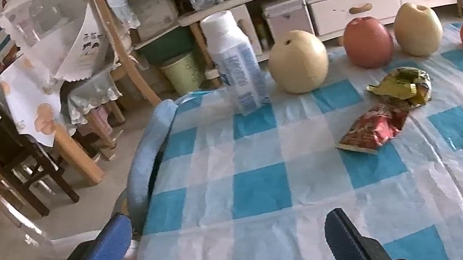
Q1. Would `dist(the gold-green wrapper at (x=403, y=84)) > dist(the white plastic bottle at (x=236, y=63))` evaluate to true, with dist measured from the camera? Return JSON.
A1. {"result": "no"}

Q2. If we keep only the pixel columns to the left of the white plastic bottle at (x=236, y=63)'s center, is the red wrapper at (x=374, y=128)'s center kept? Return JSON.
A2. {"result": "no"}

Q3. Treating the picture as a map oriented with north at the top, which is further south: the red wrapper at (x=374, y=128) or the gold-green wrapper at (x=403, y=84)? Return JSON.
A3. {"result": "the red wrapper"}

Q4. Using a heat-style depth colormap where near is light and far is dark, would the red wrapper at (x=374, y=128) or the white plastic bottle at (x=236, y=63) be the darker patch? Answer the red wrapper at (x=374, y=128) or the white plastic bottle at (x=236, y=63). Return JSON.
A4. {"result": "the white plastic bottle"}

Q5. If the photo were read like a map with north at the top, which of the white plastic bottle at (x=236, y=63) or the red wrapper at (x=374, y=128) would be further south? Return JSON.
A5. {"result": "the red wrapper"}

Q6. Of the white plastic bottle at (x=236, y=63) or the gold-green wrapper at (x=403, y=84), which would a right-moving sweep hit last? Return JSON.
A6. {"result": "the gold-green wrapper"}

